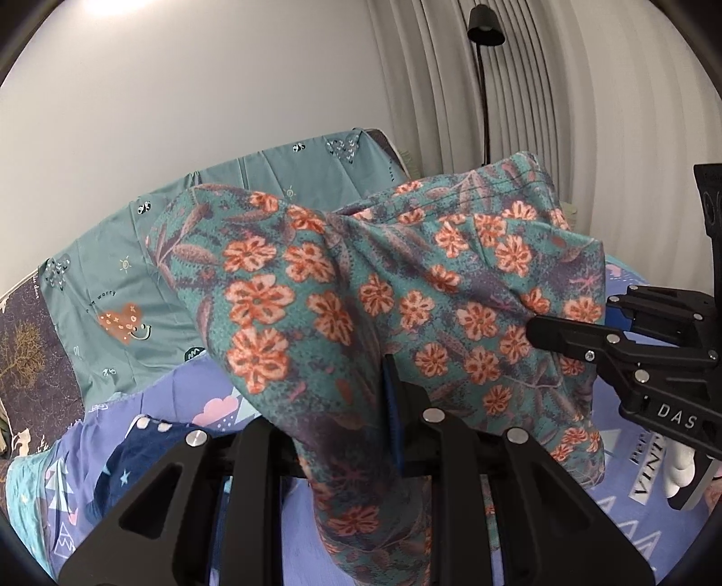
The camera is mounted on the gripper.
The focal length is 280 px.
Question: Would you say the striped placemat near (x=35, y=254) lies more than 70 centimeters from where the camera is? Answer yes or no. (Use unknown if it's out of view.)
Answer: unknown

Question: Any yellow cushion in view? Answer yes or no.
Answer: no

